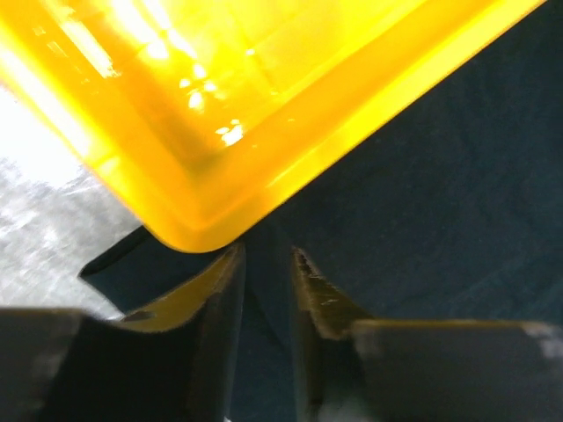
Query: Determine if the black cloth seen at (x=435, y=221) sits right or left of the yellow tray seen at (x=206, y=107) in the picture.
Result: Right
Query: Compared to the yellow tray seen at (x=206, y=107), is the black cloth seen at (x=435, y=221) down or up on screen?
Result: Down
